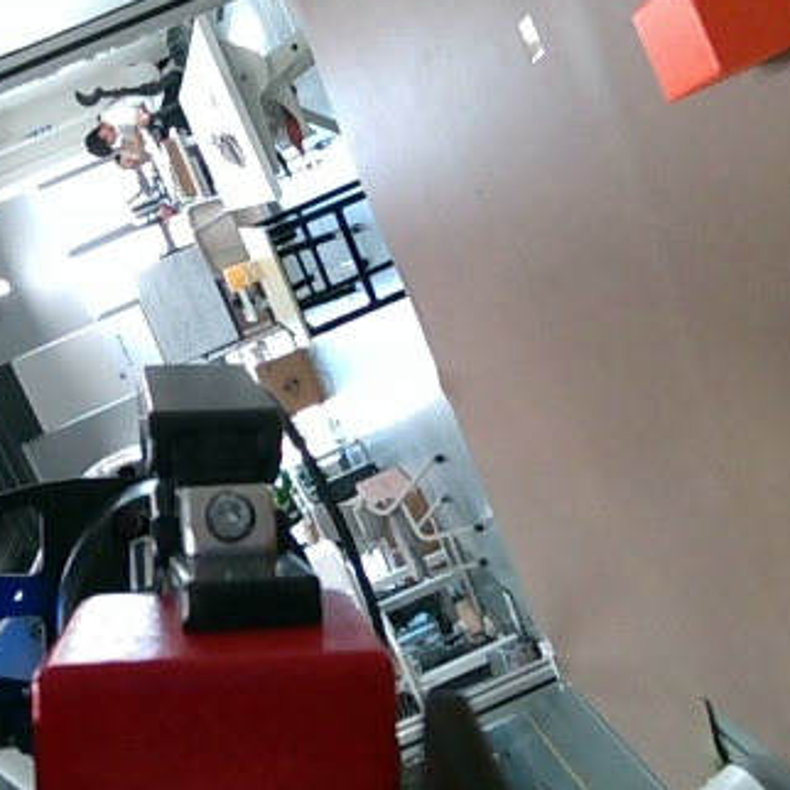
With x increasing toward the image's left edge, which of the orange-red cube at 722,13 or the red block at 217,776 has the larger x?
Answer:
the red block
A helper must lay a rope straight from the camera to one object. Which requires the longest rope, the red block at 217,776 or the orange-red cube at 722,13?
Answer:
the orange-red cube
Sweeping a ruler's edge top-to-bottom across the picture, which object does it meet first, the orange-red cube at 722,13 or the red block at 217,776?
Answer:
the orange-red cube
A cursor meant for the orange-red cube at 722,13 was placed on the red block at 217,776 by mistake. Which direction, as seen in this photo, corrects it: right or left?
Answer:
right
